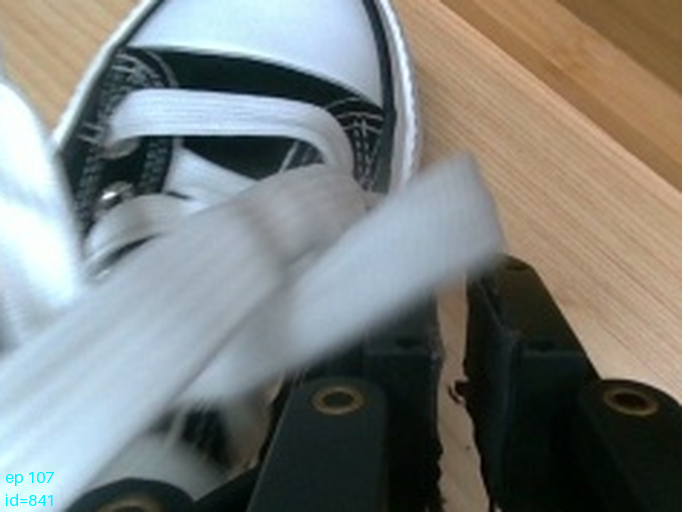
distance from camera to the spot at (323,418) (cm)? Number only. 6.9
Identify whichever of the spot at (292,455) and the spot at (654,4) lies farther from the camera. spot at (654,4)
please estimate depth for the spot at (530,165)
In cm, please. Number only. 18.9
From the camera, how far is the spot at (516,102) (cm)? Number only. 19.7
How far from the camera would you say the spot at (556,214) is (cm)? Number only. 18.3
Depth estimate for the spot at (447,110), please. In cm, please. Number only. 19.5
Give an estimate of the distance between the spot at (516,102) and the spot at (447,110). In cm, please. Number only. 2.3
